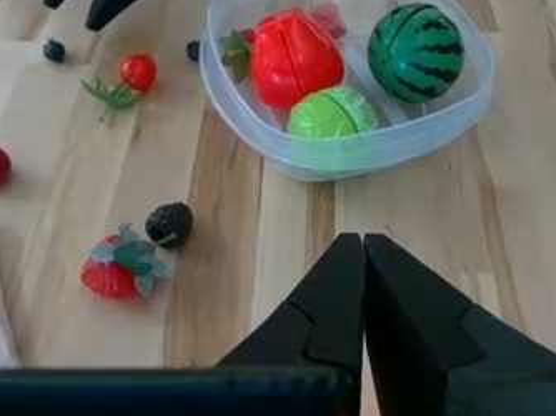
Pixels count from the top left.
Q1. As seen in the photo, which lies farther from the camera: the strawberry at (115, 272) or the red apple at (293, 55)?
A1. The red apple.

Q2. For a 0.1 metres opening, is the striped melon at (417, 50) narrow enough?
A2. Yep.

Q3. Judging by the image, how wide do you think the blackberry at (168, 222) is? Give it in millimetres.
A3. Around 26 millimetres.

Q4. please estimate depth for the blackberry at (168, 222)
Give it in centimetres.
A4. Around 29.4 centimetres.

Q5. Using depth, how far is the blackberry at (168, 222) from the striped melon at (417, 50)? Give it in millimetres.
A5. Around 173 millimetres.

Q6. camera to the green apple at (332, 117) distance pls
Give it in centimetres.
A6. Around 30.1 centimetres.

